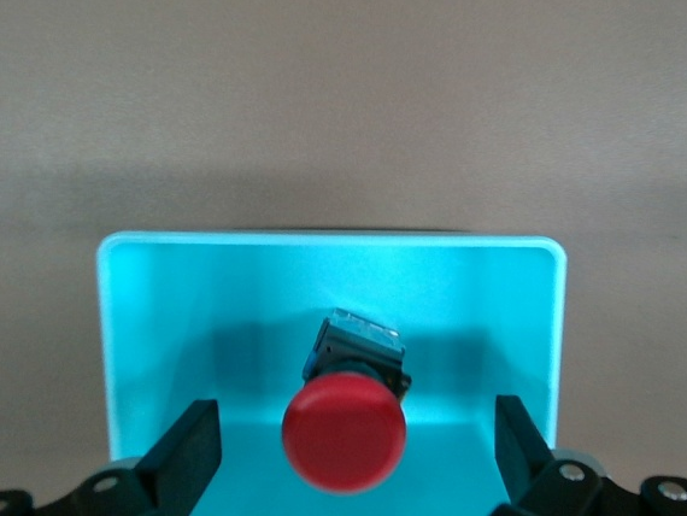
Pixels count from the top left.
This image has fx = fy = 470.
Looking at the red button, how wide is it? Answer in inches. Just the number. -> 1.5
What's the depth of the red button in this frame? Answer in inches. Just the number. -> 5.5
